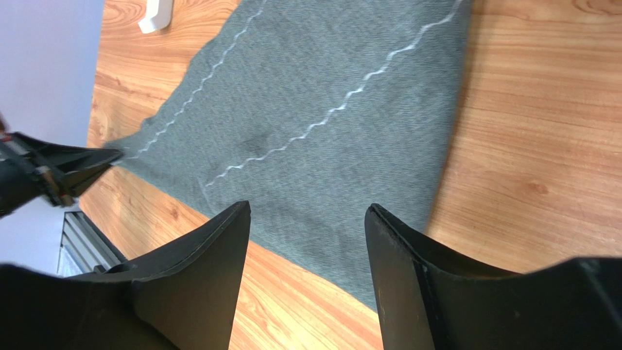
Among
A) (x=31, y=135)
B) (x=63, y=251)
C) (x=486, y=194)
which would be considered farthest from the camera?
(x=63, y=251)

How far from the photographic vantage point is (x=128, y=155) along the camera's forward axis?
1.501 feet

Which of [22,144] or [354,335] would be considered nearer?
[354,335]

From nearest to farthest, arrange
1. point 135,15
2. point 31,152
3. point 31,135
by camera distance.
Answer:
point 31,152
point 135,15
point 31,135

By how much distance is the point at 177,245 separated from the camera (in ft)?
0.30

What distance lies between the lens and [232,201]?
320 millimetres

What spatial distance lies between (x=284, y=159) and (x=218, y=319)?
0.610ft

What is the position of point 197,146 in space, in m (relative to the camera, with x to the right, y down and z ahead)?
(-0.129, -0.033, 0.366)

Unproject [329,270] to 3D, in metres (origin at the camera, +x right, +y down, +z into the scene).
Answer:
(0.018, 0.076, 0.247)

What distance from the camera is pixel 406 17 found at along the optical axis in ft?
0.70

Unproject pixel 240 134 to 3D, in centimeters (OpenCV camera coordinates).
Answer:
(-6.8, -4.0, 31.8)

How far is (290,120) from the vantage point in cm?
27.7

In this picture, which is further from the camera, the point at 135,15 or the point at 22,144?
the point at 135,15

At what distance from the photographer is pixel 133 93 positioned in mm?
477

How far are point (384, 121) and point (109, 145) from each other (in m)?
0.46

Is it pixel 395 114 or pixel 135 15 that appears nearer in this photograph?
pixel 395 114

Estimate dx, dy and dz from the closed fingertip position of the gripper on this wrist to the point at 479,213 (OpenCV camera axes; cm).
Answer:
(10.4, 0.7, 3.7)

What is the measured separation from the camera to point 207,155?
35.2cm

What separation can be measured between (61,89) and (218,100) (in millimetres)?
427

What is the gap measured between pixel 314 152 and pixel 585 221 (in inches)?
6.87

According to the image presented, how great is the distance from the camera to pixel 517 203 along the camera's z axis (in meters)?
0.17

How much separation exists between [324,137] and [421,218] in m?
0.10

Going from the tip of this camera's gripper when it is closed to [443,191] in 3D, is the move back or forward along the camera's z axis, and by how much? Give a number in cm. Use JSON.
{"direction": "forward", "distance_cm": 5.0}

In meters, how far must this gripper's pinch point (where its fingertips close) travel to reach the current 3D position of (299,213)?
0.12

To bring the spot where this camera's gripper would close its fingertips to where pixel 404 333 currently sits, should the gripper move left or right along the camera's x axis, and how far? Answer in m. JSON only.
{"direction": "right", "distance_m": 0.028}

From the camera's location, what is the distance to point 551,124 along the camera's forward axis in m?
0.17

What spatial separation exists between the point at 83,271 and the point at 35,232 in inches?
6.69
